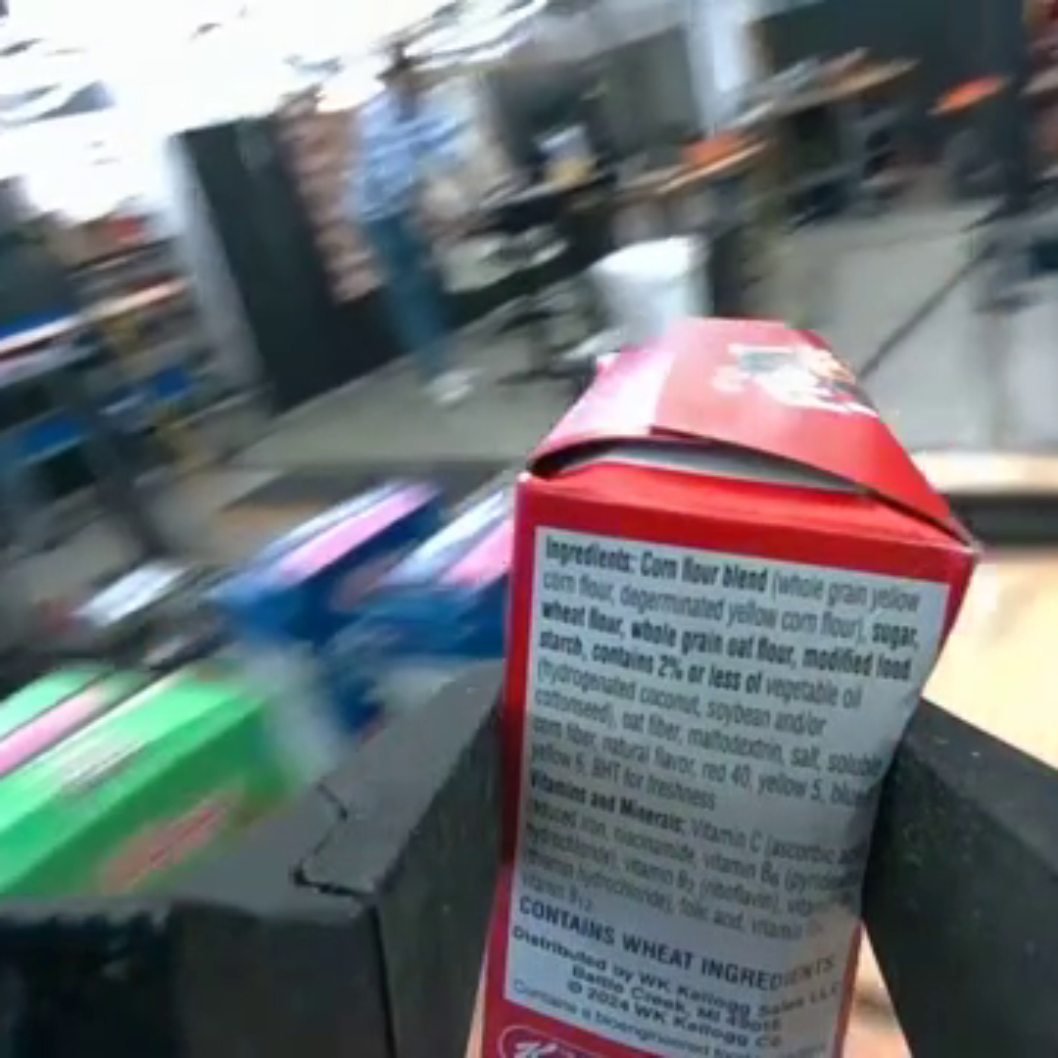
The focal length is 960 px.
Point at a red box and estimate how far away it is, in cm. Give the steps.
Location: (745, 556)
Edges: (508, 681), (909, 708)
Apparent size = sqrt((909 - 508)^2 + (708 - 681)^2) = 402 px
Actual size: about 3.7 cm
Distance = focal length * actual size / apparent size = 960 * 3.7 / 402 = 8.8 cm
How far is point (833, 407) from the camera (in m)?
0.101
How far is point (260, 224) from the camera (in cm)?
525.6
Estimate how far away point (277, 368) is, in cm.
543.6
